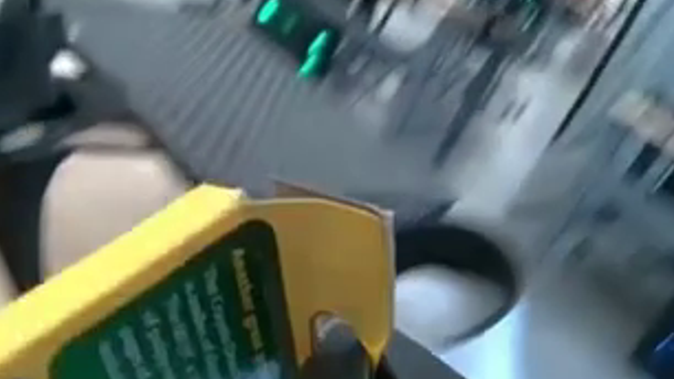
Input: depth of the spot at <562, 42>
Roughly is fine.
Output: roughly 392 centimeters
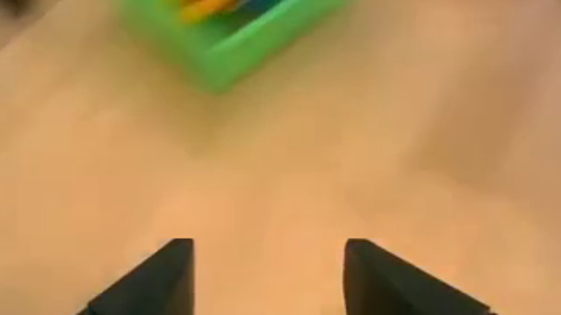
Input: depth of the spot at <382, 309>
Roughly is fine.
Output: roughly 9 centimeters
